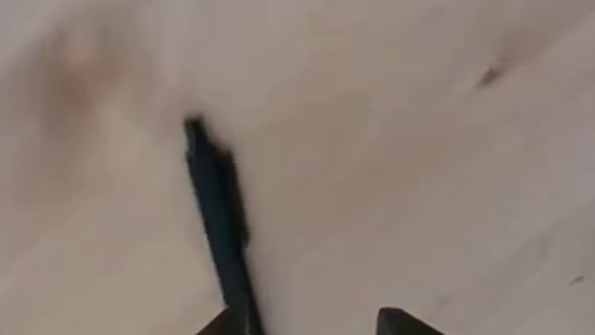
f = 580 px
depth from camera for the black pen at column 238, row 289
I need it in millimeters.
186 mm.
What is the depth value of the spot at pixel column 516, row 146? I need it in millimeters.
183 mm.
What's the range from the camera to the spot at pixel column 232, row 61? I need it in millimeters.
175 mm.
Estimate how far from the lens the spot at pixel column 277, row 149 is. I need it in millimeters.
181 mm.
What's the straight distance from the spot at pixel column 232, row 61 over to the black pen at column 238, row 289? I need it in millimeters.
73 mm.
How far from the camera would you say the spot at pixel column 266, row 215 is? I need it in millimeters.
185 mm.
